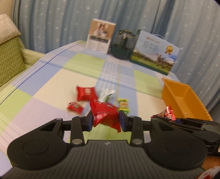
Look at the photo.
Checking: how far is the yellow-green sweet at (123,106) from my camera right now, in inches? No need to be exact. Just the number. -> 11
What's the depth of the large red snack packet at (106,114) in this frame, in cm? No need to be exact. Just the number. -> 13
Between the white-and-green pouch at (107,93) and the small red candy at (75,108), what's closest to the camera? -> small red candy
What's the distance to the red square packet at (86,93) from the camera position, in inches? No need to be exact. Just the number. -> 10
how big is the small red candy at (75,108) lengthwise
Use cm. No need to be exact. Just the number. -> 4
